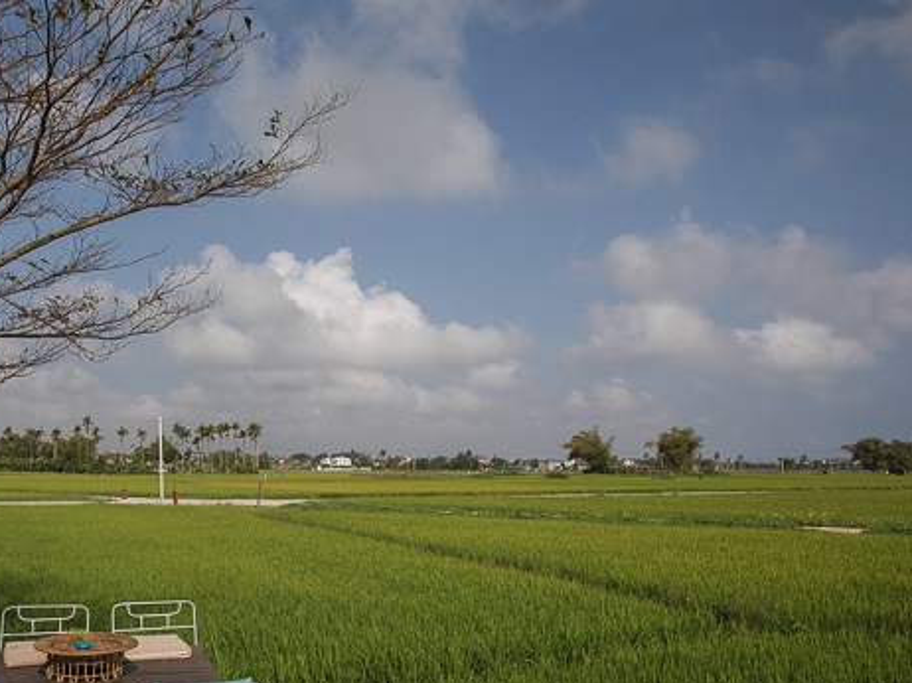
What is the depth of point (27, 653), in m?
6.961
